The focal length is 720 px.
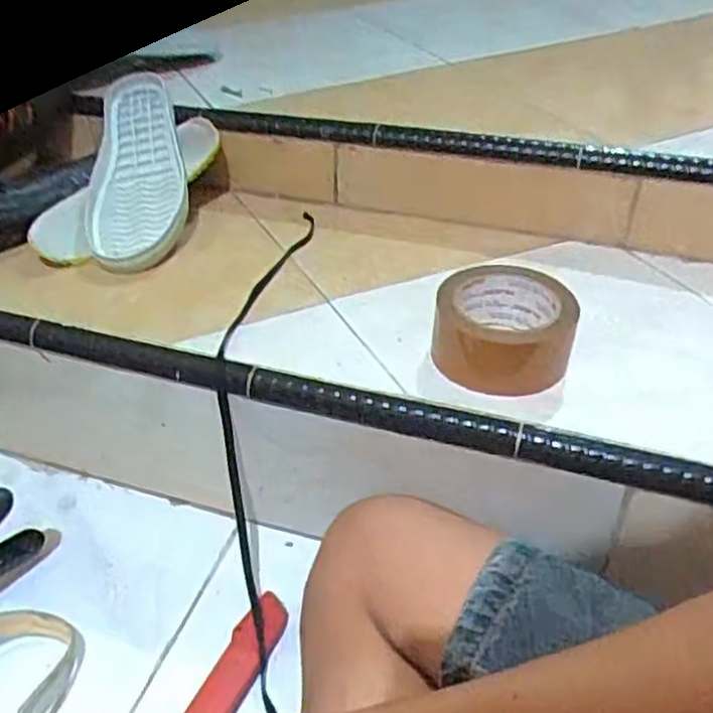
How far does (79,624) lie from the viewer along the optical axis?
55.6 centimetres

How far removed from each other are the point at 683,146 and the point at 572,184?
0.103 meters

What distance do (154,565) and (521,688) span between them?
0.349 metres

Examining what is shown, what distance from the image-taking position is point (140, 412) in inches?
23.12

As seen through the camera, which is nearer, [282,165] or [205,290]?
[205,290]

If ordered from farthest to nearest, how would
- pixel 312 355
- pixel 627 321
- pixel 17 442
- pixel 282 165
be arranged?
pixel 282 165 → pixel 17 442 → pixel 627 321 → pixel 312 355

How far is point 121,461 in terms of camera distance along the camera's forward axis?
0.633m

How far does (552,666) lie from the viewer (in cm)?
34.8

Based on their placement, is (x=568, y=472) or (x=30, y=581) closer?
(x=568, y=472)

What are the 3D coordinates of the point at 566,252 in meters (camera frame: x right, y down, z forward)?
(0.203, -0.101, 0.692)

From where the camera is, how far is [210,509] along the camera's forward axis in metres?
0.629

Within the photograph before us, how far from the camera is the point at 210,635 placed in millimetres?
538

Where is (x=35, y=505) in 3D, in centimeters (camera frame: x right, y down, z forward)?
(-28.6, 13.3, 63.9)

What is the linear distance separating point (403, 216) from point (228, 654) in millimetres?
446

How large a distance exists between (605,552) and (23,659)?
1.405 ft

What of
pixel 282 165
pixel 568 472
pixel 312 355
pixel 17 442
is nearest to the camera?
pixel 568 472

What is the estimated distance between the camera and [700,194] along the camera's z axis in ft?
2.116

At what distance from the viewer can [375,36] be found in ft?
2.795

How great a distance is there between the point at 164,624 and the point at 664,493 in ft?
1.248

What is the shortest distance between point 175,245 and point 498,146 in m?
0.317

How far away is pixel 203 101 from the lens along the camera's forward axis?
75.8 centimetres

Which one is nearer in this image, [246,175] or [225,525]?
[225,525]

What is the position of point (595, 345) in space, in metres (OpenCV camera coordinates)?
(0.192, -0.008, 0.574)
